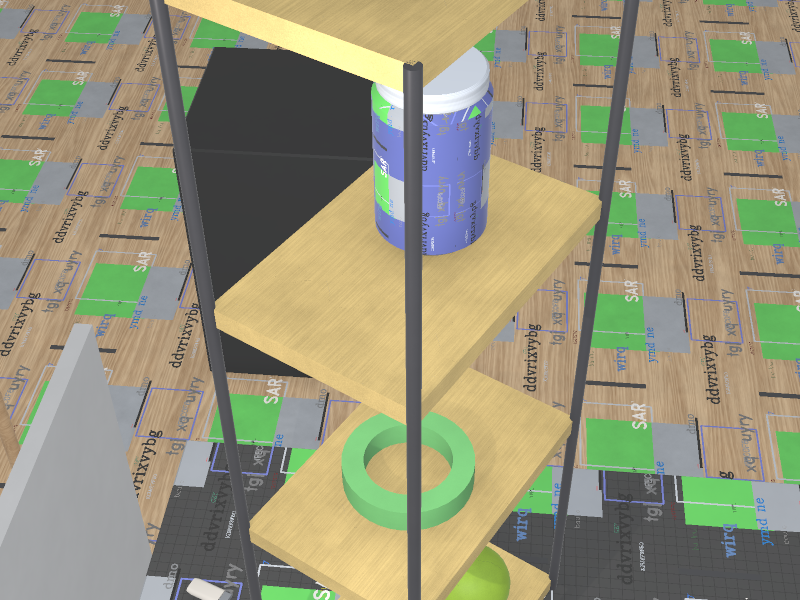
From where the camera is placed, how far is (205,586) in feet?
4.113

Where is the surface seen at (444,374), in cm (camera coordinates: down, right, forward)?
(4.8, 2.9, 77.3)

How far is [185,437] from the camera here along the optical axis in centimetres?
253.7

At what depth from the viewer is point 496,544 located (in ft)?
4.263

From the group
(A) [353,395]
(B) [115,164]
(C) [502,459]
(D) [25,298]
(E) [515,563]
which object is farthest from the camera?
(B) [115,164]

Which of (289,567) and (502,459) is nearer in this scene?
(502,459)

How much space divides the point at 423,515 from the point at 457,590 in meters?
0.221

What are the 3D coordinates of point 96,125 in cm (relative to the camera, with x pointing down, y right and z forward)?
(-49.4, -86.0, 338.4)

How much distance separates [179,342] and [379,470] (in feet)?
5.840

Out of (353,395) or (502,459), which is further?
(502,459)

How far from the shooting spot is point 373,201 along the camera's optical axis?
0.905 metres

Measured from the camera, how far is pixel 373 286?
2.740 feet

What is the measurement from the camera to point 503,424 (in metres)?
1.072

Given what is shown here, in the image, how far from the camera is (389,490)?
101.9 cm

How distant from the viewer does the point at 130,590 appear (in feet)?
4.972

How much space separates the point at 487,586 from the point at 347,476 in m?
0.248

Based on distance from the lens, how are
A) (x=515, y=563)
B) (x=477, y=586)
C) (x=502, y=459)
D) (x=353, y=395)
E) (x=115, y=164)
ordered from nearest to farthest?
(x=353, y=395), (x=502, y=459), (x=477, y=586), (x=515, y=563), (x=115, y=164)

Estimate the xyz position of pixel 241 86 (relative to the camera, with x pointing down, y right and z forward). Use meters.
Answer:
(-0.431, -0.320, 2.410)

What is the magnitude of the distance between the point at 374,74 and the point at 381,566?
49.1cm

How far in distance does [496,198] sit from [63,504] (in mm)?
623

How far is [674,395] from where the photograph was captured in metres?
2.611

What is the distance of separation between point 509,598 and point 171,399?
1.519 meters
